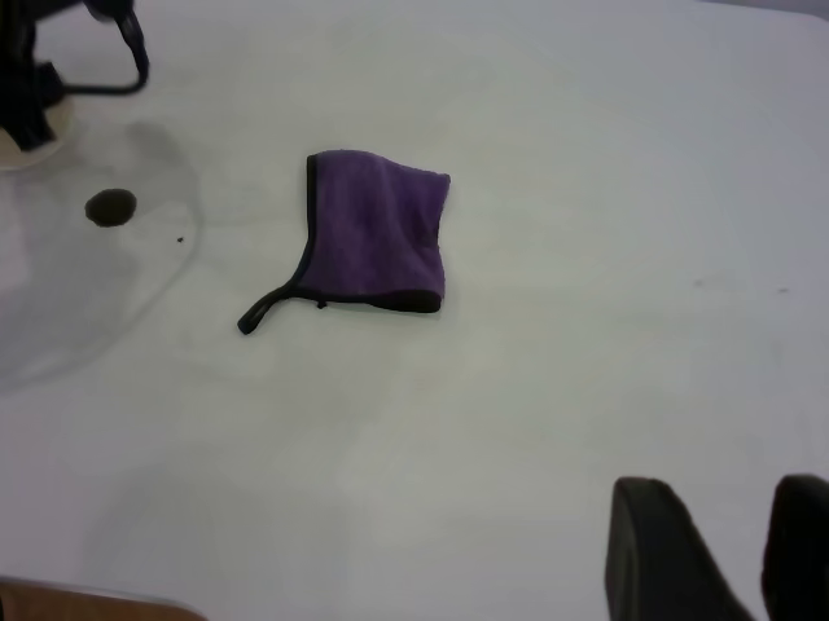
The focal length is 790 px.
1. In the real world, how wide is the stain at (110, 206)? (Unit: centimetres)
3.6 centimetres
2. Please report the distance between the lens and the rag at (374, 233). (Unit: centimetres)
56.9 centimetres
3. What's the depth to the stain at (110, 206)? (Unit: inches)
23.1 inches
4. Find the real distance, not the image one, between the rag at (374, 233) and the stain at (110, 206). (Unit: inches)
7.8 inches
